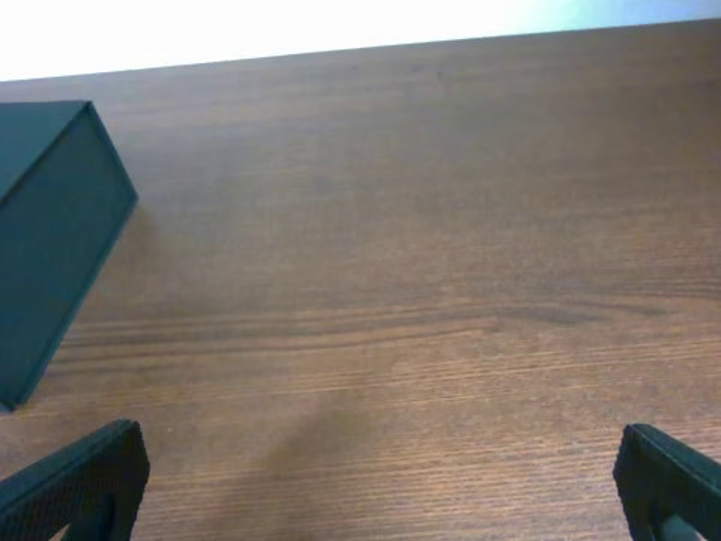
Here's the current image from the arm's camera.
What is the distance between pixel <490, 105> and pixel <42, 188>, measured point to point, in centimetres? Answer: I'd say 36.4 cm.
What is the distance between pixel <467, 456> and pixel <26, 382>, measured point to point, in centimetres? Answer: I'd say 23.7 cm.
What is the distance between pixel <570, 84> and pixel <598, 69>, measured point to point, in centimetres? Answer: I'd say 4.7 cm.
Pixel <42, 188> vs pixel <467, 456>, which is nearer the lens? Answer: Pixel <467, 456> sits closer.
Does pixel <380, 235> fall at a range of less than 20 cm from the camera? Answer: nope
